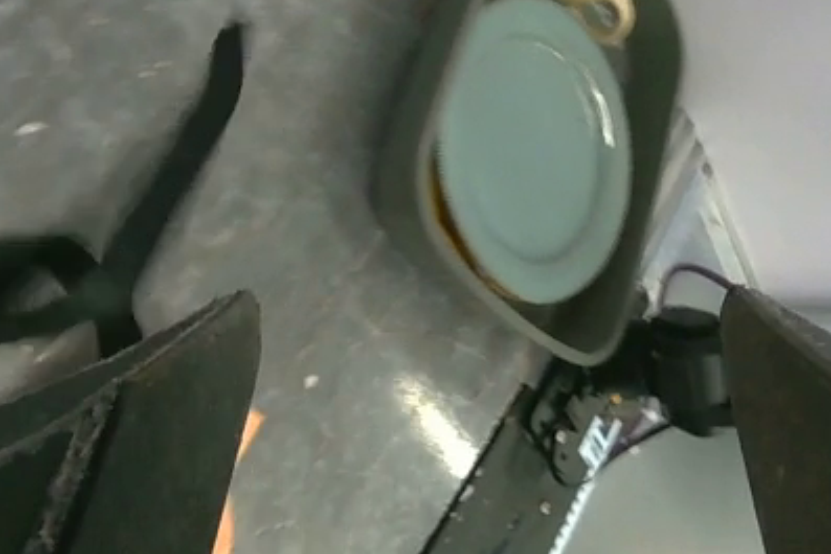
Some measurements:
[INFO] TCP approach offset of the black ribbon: 8.0 in
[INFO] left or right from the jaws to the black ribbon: left
